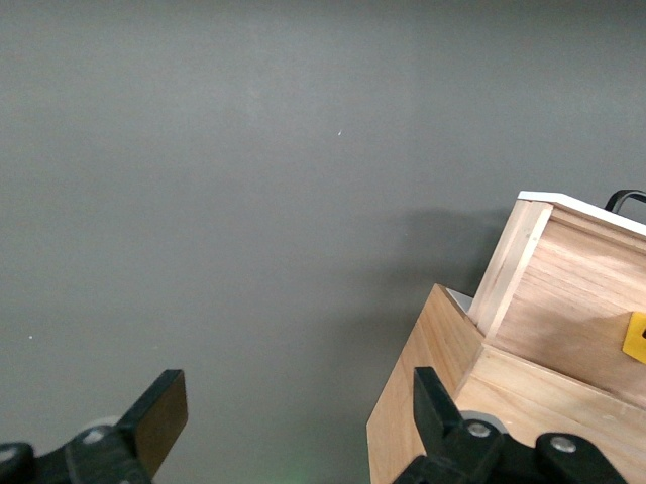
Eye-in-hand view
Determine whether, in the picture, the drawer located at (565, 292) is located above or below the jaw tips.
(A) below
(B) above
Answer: (B)
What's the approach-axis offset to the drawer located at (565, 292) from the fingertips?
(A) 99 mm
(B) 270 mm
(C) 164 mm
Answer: (B)
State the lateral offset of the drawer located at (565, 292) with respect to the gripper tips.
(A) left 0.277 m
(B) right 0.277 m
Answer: (B)
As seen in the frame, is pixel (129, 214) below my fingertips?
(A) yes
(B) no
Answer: (B)
